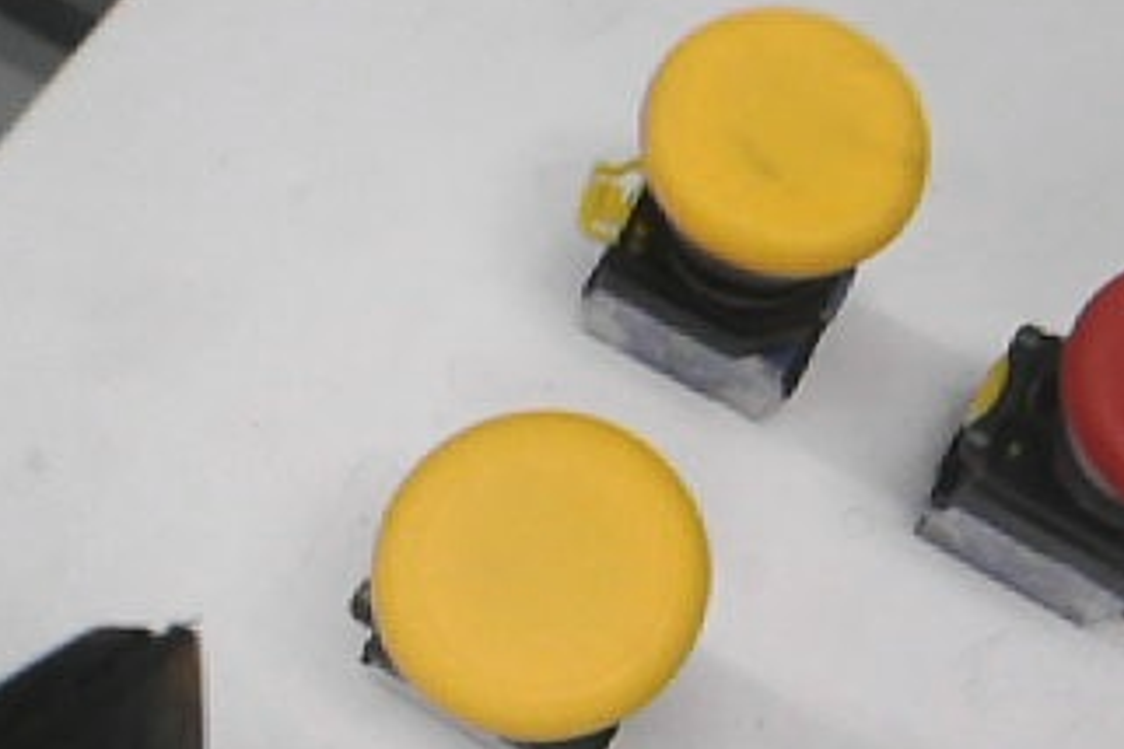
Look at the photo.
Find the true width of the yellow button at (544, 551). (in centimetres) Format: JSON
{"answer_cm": 3.8}
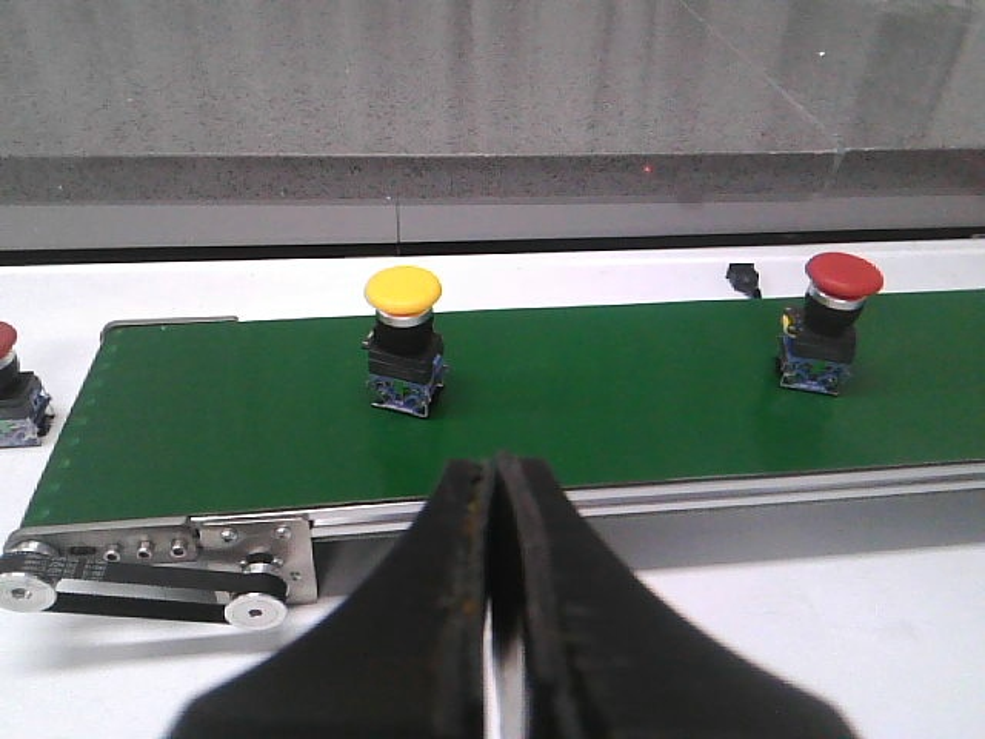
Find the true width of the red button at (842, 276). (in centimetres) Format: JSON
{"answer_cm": 3.6}
